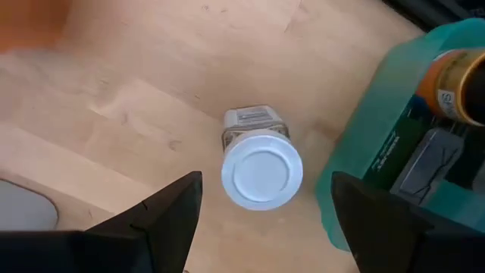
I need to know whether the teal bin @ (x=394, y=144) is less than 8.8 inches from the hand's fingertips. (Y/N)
Y
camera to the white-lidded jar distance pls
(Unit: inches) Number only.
5.1
